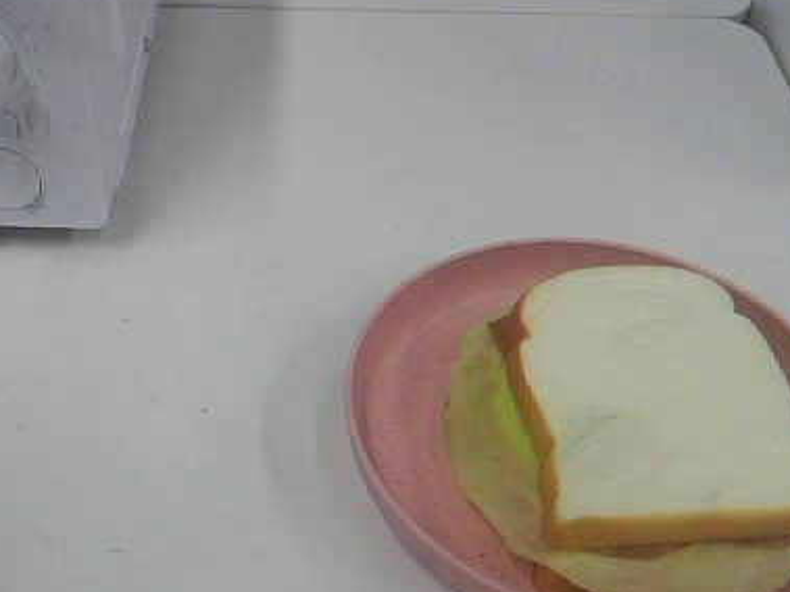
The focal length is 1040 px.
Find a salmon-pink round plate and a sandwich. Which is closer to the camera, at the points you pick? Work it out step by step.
Salmon-pink round plate: pixel (405, 353), depth ~ 47.1 cm
Sandwich: pixel (632, 442), depth ~ 38.9 cm
Compare the depths: 38.9 < 47.1
Closer: sandwich
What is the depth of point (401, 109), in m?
0.61
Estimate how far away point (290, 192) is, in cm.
56.2
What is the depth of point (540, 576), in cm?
39.0
